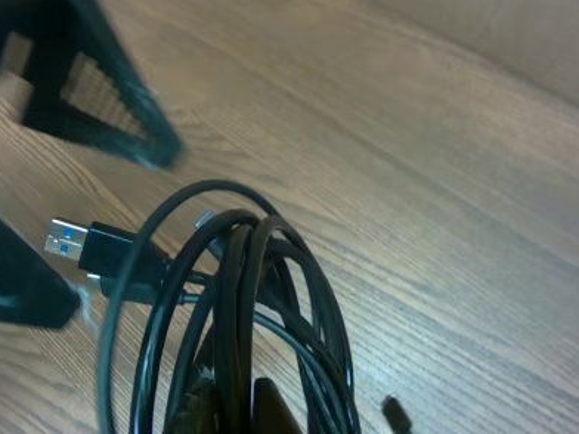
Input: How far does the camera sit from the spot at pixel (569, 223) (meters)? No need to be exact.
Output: approximately 0.47 m
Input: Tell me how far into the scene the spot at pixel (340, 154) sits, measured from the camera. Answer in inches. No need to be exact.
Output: approximately 20 in
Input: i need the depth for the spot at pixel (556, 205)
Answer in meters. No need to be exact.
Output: approximately 0.48 m
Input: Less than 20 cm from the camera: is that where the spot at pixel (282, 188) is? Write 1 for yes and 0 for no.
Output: 0
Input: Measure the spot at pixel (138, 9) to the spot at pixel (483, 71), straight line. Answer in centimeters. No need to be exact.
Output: approximately 42 cm
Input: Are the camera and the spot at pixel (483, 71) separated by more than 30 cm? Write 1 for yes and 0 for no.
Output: 1
